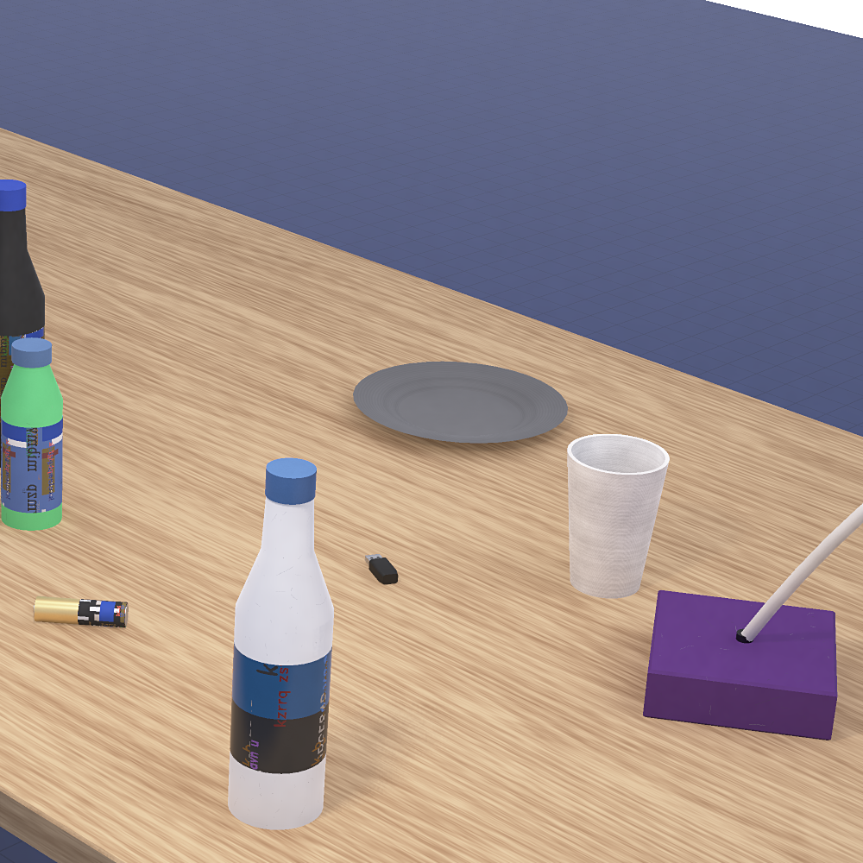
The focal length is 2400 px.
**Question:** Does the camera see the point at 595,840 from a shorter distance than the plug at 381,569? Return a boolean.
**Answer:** true

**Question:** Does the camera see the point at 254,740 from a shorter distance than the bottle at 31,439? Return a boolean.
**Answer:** true

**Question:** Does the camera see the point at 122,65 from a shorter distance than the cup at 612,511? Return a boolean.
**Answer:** false

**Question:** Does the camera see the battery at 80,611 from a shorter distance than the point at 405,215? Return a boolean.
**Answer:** true

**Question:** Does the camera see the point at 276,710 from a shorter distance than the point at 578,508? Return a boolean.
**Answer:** true

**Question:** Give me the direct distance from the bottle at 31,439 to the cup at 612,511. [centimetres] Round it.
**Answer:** 44

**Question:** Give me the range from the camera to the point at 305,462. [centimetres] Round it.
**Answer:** 143

